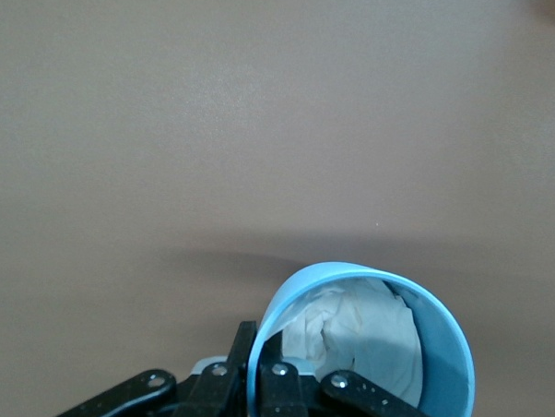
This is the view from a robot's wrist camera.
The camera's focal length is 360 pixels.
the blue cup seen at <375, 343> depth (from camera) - 16 centimetres
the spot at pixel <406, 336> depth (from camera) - 16 centimetres
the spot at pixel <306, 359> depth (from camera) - 16 centimetres
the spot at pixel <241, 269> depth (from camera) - 24 centimetres
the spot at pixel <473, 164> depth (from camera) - 23 centimetres
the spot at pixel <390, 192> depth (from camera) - 23 centimetres
